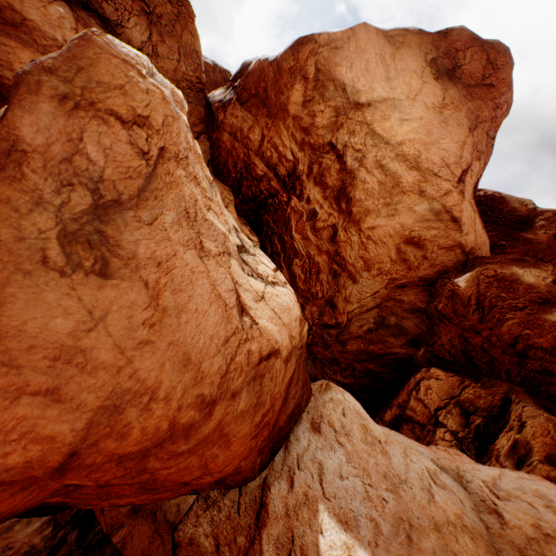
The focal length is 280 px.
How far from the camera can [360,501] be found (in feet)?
20.0

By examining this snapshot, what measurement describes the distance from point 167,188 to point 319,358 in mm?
16610

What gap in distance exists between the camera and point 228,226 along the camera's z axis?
6.97m

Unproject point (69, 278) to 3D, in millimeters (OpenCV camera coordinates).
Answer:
(-2776, 6, 3693)

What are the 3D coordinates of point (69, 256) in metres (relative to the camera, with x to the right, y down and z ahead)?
(-2.81, -0.29, 3.74)

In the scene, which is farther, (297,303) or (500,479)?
(297,303)

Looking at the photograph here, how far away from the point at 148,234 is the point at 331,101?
1445 cm

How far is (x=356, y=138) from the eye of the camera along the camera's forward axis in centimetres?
1457

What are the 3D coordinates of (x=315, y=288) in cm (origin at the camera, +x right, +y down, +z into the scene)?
(242, 69, 1777)

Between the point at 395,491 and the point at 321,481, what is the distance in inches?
64.5

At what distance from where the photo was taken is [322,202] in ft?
53.3

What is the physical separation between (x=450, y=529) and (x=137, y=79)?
10.2 meters

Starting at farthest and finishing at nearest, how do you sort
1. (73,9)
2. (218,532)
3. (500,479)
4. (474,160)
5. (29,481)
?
(474,160), (73,9), (218,532), (500,479), (29,481)

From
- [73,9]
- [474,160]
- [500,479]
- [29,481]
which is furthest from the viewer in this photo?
[474,160]

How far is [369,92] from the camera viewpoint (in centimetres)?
1425

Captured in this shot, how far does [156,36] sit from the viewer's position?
17656 millimetres

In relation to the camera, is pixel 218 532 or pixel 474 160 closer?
pixel 218 532

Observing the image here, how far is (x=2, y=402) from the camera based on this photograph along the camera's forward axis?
10.1ft

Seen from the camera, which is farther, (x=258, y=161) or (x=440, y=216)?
(x=258, y=161)

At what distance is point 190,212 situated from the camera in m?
5.57

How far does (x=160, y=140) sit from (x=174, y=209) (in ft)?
4.16

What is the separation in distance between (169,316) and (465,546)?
22.9 feet

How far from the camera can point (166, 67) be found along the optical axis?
18.2 m
